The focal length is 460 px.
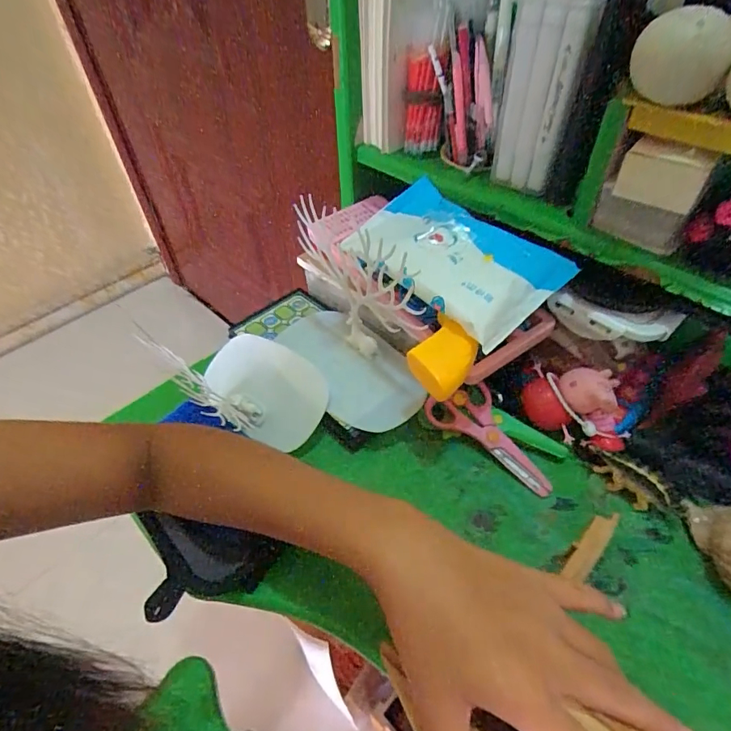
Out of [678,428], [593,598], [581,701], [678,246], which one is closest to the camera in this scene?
[581,701]

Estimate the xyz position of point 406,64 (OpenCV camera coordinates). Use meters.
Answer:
(0.040, -0.292, 0.443)

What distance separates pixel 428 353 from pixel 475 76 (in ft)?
0.796

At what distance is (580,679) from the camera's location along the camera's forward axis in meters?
0.214

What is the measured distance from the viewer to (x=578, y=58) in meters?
0.328

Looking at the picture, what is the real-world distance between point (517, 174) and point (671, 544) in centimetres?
31.9

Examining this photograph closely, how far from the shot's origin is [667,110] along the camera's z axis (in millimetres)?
287

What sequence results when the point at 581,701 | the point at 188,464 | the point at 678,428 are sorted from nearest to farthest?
the point at 581,701 → the point at 188,464 → the point at 678,428

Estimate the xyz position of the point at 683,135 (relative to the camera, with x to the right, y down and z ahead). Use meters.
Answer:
(0.198, -0.143, 0.284)

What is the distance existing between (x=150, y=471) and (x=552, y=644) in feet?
0.815

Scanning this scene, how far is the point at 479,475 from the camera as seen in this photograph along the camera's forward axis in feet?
1.272

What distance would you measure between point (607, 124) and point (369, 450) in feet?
0.996

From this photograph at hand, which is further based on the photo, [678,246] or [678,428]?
[678,428]

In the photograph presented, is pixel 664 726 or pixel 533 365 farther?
pixel 533 365

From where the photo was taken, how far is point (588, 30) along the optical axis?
315 millimetres

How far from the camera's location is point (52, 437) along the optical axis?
0.906 feet

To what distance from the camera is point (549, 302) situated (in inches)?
14.74

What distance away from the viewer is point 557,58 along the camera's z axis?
0.331m

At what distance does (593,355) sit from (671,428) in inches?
3.37

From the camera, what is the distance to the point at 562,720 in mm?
200

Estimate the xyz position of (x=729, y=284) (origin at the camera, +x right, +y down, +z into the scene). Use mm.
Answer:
(249, -56, 313)

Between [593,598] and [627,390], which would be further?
[627,390]

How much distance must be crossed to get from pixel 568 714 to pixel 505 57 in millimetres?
444
